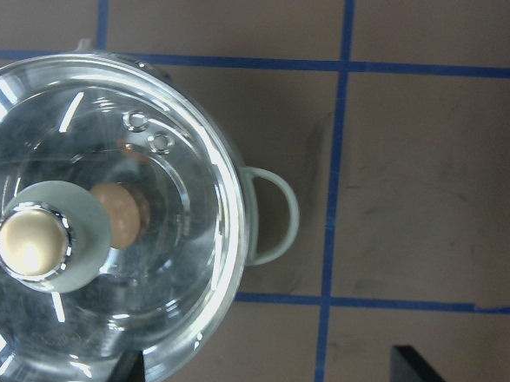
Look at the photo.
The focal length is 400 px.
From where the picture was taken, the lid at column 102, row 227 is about 0.248 metres away.
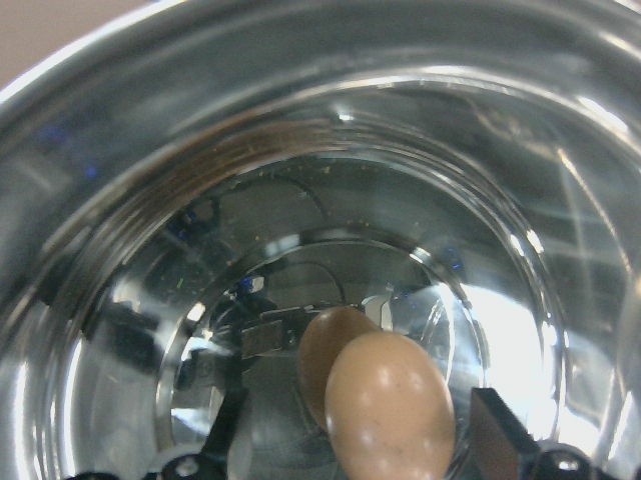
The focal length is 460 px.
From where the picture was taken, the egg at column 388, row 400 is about 0.132 metres away.
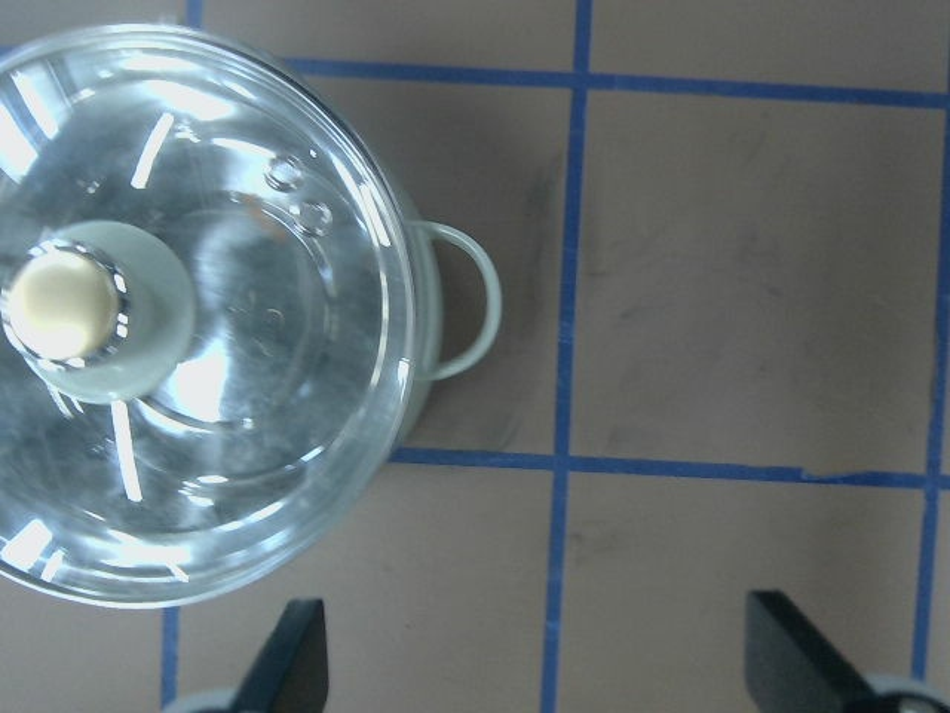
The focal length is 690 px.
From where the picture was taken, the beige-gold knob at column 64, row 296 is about 0.241 metres away.
